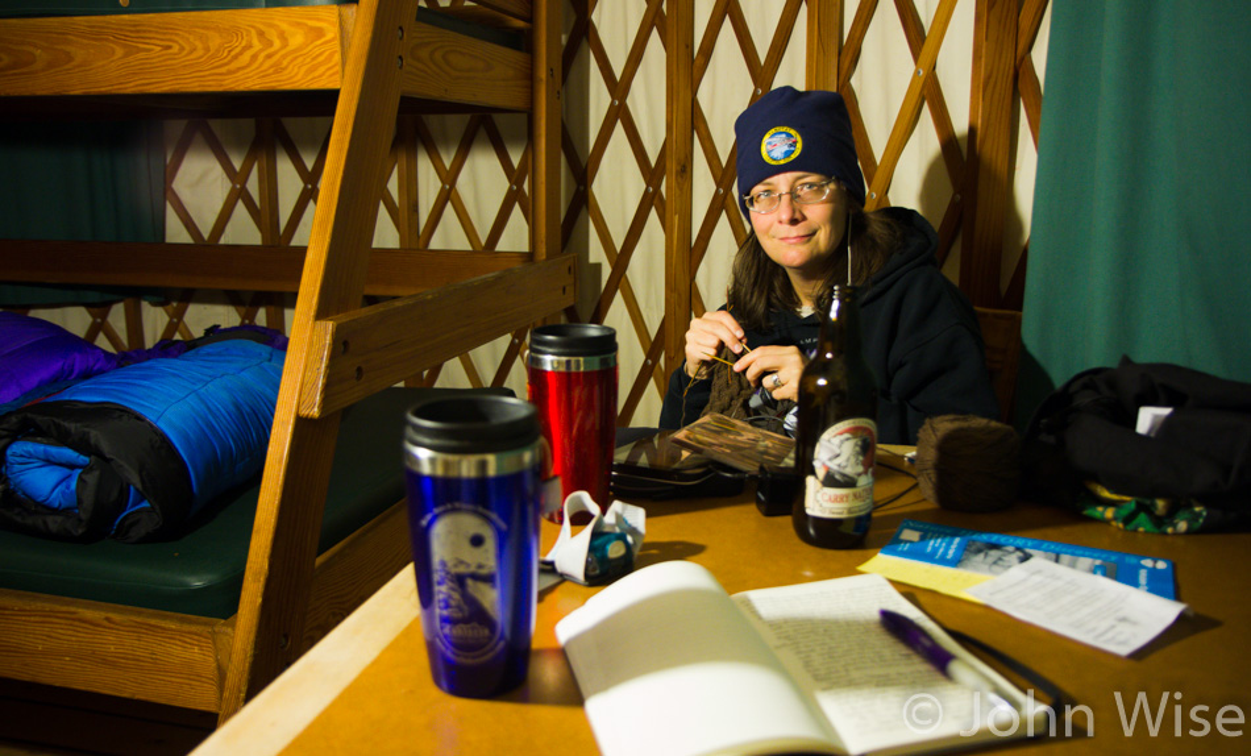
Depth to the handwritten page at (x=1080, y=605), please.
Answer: ~28.9 inches.
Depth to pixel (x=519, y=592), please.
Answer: ~24.8 inches.
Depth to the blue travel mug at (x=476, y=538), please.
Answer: ~23.9 inches.
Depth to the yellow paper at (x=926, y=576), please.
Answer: ~30.9 inches.
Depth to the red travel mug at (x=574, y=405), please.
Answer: ~34.3 inches.
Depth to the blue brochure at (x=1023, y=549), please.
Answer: ~32.7 inches.
